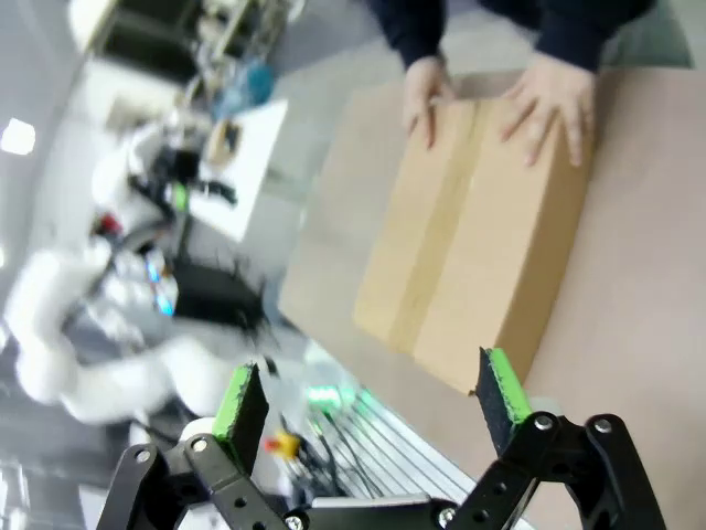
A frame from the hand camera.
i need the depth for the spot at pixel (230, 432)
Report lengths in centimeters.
10.6
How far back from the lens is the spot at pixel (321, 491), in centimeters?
87.5
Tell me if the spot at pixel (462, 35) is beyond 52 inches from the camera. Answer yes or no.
yes
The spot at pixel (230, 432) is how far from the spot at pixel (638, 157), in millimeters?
503
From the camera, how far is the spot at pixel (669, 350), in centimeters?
32.3
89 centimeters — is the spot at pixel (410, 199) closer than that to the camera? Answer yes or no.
yes
